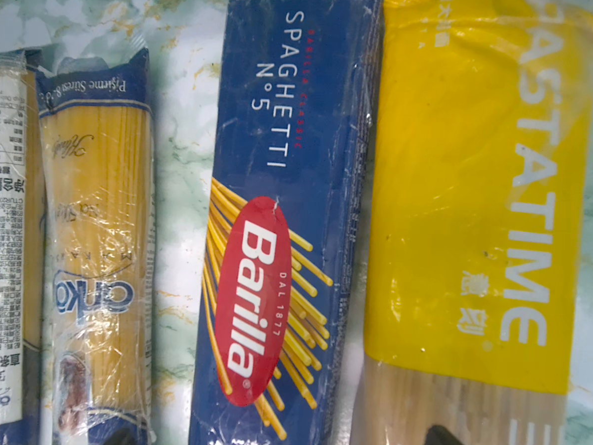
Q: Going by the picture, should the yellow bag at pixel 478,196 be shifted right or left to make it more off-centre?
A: right
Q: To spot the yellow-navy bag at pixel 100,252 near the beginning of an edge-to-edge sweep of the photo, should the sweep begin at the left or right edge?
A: left
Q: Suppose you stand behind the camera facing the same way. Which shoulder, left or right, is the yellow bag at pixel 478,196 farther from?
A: left
